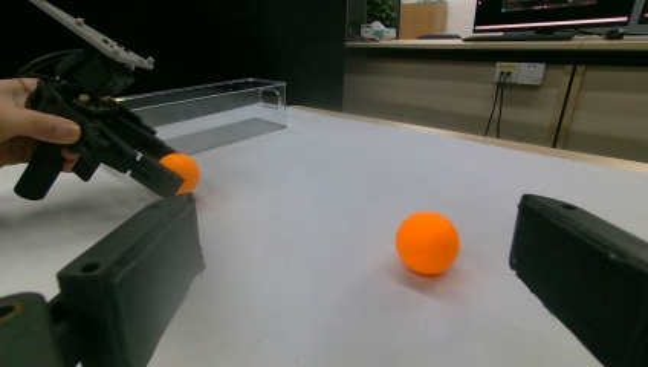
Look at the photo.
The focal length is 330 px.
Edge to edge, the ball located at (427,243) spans 3.8 centimeters.
